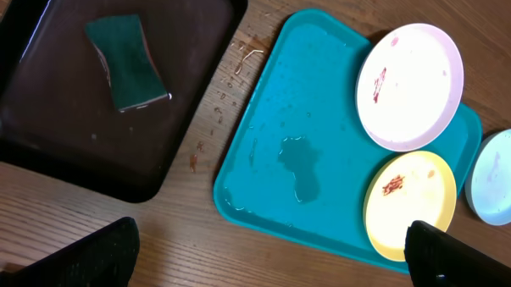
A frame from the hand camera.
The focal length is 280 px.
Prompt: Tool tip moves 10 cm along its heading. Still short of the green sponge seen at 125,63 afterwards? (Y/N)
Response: Y

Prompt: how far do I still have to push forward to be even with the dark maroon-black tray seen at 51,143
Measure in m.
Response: The dark maroon-black tray seen at 51,143: 0.19 m.

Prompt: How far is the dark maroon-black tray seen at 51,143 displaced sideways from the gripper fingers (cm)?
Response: It comes to 24 cm left.

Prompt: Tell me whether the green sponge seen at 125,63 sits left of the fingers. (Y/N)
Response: Y

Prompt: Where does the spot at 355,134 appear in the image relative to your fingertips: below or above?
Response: The spot at 355,134 appears above the fingertips in the image.

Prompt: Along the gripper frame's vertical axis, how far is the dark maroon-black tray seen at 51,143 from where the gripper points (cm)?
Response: It's 7 cm down in the gripper's frame.

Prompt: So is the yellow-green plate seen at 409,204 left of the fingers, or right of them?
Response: Right, no doubt.

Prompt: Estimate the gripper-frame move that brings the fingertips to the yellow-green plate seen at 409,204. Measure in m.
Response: Go 0.23 m right, 0.24 m down and 0.30 m forward.

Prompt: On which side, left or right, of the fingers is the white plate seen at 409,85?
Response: right

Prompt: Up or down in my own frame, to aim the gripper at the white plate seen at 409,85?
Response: To aim directly at the white plate seen at 409,85, the end effector must shift, in its own frame, down.

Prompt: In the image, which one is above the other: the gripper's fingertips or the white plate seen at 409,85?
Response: The white plate seen at 409,85 appears above the gripper's fingertips in the image.

